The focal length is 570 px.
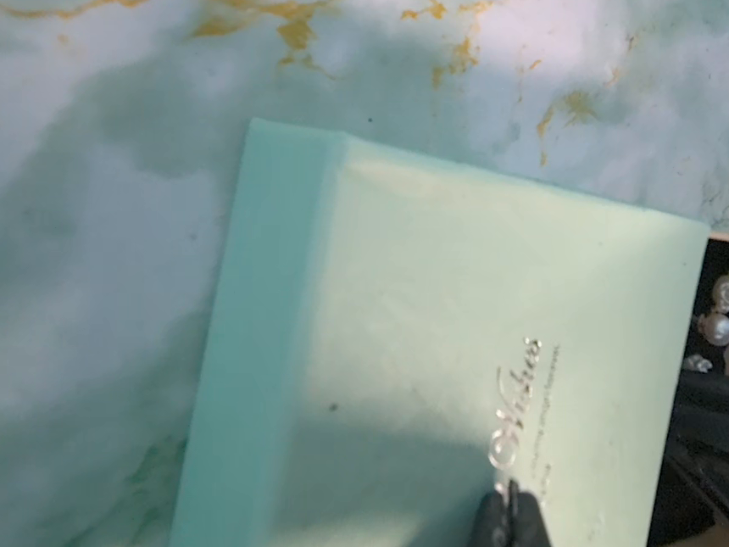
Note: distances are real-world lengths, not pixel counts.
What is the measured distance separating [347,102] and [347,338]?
0.048m

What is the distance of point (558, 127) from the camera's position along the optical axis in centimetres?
13.5

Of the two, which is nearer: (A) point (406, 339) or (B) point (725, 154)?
(A) point (406, 339)

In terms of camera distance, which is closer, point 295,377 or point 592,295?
point 295,377

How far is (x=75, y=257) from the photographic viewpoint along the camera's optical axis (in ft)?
0.309

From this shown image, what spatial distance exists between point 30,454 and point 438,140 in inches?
3.29

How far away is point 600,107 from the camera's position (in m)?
0.141

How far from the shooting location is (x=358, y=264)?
7.8 cm

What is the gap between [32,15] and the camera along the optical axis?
0.086 meters

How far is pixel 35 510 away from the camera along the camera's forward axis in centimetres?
9.9

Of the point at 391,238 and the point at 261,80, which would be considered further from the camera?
the point at 261,80

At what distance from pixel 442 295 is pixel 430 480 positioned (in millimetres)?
28

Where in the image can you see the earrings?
(721, 322)

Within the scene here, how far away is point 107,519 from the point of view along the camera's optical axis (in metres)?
0.104

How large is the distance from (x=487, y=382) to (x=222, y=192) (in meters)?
0.053

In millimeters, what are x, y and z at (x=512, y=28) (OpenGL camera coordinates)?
(34, 53, -122)

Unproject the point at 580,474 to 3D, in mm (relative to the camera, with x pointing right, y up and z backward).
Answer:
(43, -37, -111)

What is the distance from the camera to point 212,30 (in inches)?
3.77
